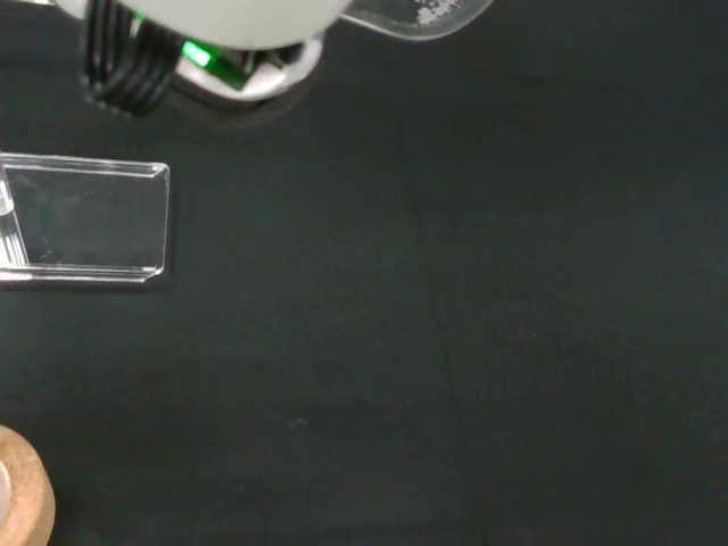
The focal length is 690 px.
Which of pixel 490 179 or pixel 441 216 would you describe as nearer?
pixel 441 216

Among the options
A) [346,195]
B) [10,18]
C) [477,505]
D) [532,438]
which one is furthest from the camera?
[10,18]

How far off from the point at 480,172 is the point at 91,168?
0.982ft

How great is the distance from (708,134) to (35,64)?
0.606 meters

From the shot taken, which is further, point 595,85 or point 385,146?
point 595,85

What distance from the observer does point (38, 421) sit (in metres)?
0.371

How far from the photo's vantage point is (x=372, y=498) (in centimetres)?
38.5

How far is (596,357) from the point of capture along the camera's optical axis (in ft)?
1.581

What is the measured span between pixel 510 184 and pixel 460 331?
164mm

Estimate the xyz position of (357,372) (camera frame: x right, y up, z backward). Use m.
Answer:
(-0.006, -0.061, -0.432)

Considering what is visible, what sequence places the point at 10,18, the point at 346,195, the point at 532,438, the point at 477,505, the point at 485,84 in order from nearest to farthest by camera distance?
the point at 477,505 < the point at 532,438 < the point at 346,195 < the point at 10,18 < the point at 485,84

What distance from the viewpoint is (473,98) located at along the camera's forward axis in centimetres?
63.8

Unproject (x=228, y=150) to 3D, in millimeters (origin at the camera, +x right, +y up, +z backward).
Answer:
(-105, 93, -526)

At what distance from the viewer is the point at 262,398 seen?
40.7 cm

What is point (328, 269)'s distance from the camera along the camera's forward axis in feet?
1.564

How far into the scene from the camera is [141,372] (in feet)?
1.313

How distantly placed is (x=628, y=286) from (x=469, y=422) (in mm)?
190

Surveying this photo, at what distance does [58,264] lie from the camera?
0.431 m

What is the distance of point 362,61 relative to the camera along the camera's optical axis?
634 mm

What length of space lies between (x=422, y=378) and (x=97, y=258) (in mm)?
218

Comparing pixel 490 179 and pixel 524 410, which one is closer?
pixel 524 410

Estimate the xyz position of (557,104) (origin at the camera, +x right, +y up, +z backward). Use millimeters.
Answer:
(181, 162, -663)

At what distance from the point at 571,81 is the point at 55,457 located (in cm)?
56.9
